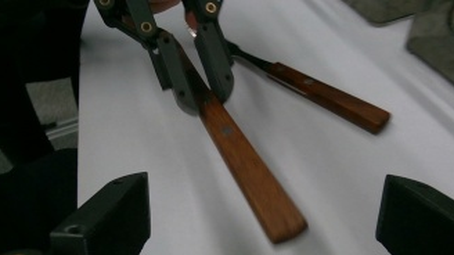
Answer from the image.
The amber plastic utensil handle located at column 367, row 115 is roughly 0.6 inches across.
